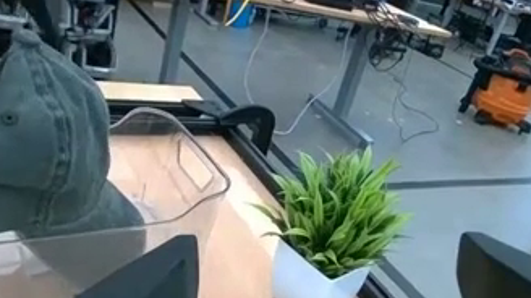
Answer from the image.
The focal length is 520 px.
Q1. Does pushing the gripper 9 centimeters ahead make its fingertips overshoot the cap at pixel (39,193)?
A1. no

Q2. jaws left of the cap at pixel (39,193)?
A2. no

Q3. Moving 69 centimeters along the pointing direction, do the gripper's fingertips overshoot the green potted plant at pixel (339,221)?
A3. yes

